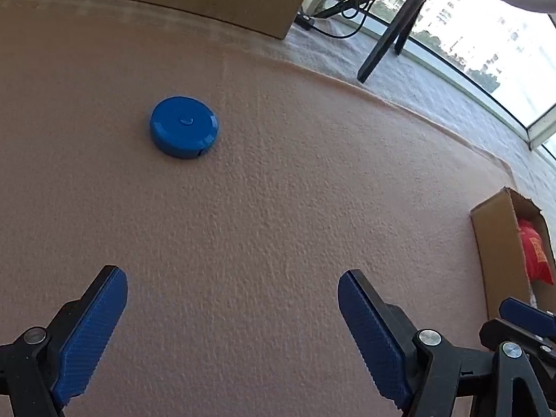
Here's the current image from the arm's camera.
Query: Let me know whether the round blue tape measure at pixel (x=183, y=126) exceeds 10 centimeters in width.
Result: No
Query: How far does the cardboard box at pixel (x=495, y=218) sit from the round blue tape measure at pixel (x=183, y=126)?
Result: 36.7 centimeters
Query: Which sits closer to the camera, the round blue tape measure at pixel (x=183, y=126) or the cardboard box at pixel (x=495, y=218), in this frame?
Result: The round blue tape measure
